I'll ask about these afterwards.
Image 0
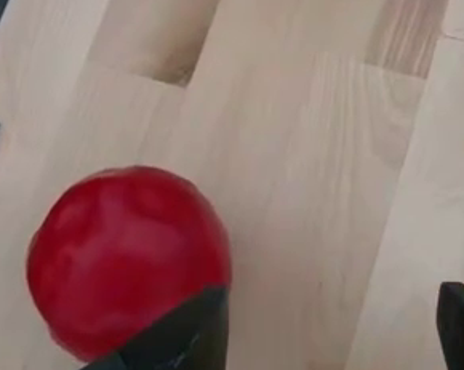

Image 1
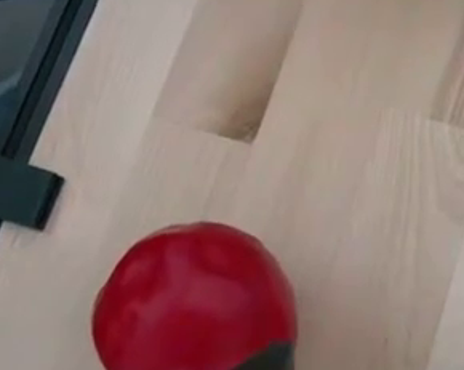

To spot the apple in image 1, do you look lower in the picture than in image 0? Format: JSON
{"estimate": "yes"}
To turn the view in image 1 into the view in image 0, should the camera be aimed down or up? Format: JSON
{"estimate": "down"}
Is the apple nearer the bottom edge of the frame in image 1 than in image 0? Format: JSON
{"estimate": "yes"}
